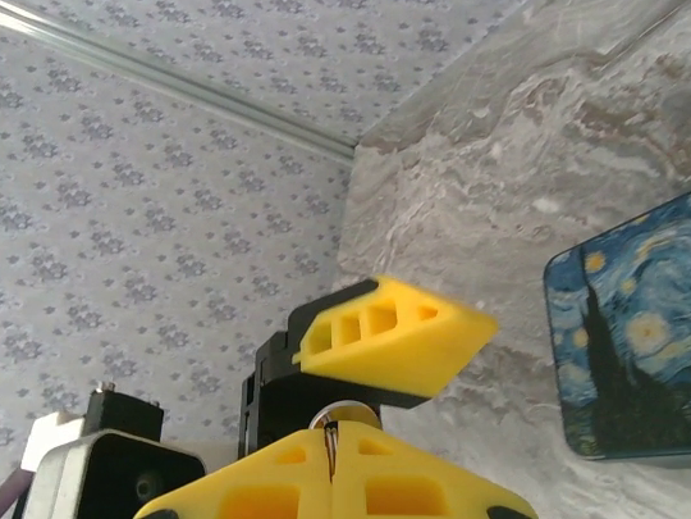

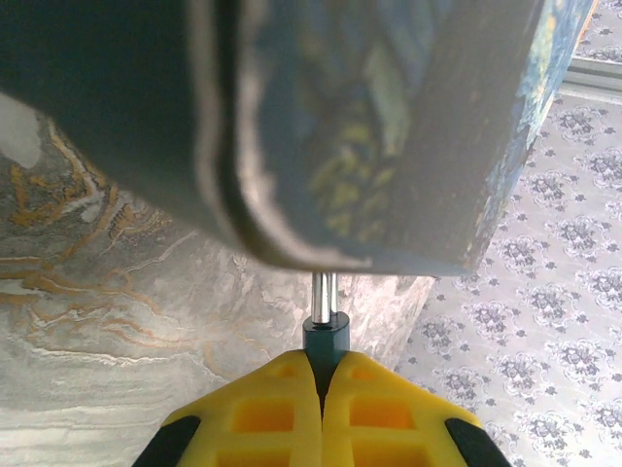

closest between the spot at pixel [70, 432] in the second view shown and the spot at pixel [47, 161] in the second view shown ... spot at pixel [47, 161] in the second view shown
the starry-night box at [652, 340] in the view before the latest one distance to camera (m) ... 0.27
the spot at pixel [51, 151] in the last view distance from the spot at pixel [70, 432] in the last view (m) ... 0.08
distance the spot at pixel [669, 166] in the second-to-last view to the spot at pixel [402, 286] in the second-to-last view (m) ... 0.31
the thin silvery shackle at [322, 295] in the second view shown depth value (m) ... 0.09
